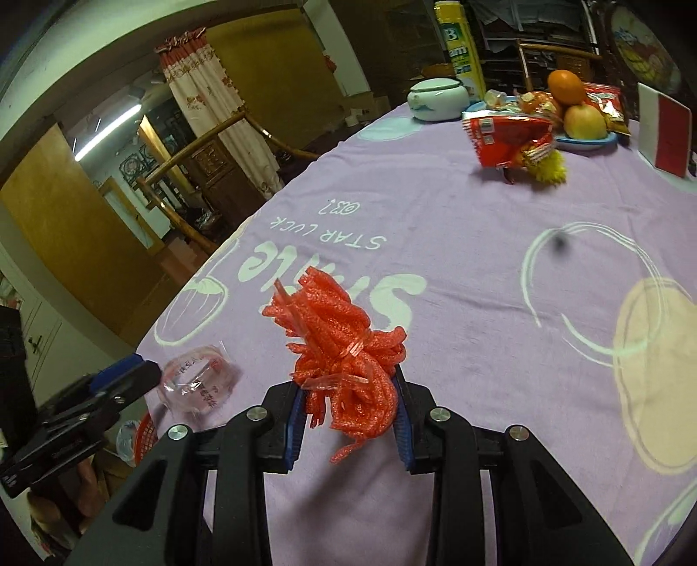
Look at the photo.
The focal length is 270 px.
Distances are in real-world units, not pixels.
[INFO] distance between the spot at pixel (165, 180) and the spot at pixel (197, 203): 78.7 centimetres.
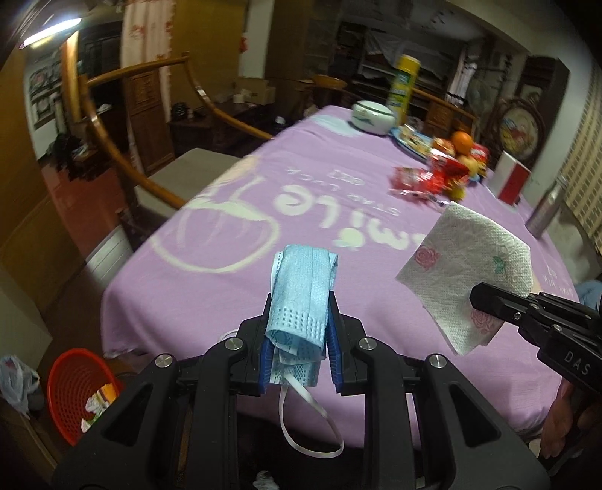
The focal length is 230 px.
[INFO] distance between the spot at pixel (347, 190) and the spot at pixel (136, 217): 72.1 centimetres.
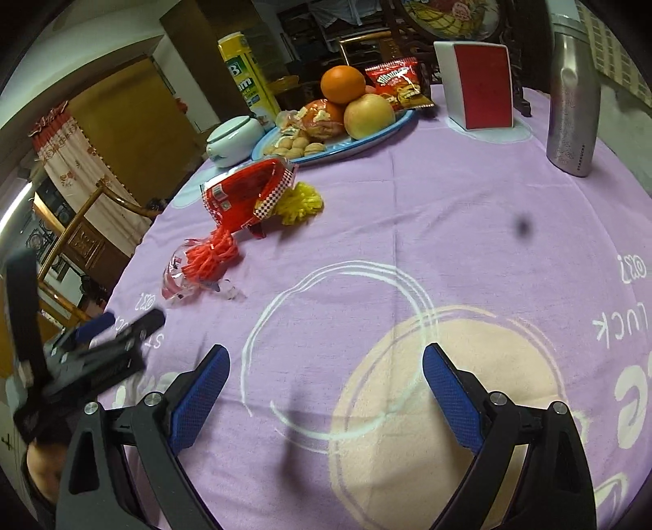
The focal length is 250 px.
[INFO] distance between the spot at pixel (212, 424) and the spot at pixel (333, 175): 30.9 centimetres.
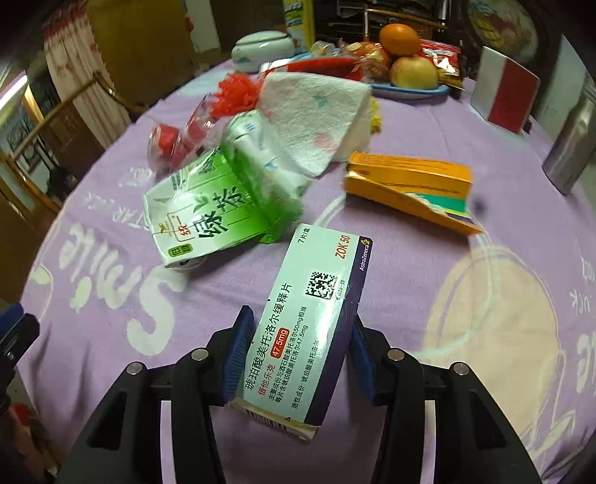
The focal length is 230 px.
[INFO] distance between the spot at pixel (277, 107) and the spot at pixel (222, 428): 24.4 centimetres.
